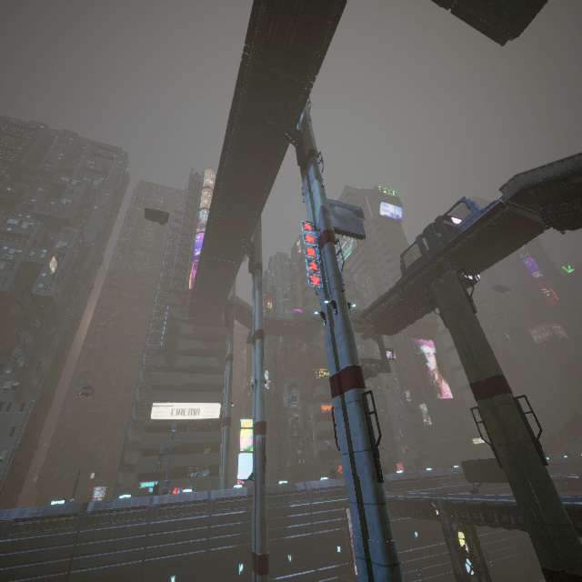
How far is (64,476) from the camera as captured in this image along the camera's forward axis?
57.6m

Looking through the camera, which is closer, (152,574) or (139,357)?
(152,574)

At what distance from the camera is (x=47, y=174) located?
201 feet

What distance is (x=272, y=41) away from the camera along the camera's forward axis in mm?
20812

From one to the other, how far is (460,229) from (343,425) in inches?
734

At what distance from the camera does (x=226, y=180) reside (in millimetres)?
30266

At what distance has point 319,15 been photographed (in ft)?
65.1

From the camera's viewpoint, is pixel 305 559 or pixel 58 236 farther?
pixel 58 236

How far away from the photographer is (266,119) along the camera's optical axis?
25.1 meters

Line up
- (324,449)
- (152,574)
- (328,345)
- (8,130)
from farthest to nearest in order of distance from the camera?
1. (8,130)
2. (324,449)
3. (152,574)
4. (328,345)

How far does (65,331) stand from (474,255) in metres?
64.5

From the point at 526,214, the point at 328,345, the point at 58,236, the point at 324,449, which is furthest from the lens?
the point at 58,236

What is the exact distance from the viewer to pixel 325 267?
18.0m

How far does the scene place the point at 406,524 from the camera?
1511 inches

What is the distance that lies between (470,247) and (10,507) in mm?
65651

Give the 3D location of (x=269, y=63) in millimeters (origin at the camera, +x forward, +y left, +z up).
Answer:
(21906, 1609, 17148)

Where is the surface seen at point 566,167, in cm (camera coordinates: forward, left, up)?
(1742, -1647, 738)

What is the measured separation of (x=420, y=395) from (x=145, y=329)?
70024 millimetres

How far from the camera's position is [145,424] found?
43.2 m

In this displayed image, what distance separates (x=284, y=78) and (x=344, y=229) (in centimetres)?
1290

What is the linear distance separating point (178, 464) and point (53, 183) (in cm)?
6022

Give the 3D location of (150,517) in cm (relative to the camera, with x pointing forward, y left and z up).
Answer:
(2980, 1439, -2323)

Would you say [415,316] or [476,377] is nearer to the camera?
[476,377]
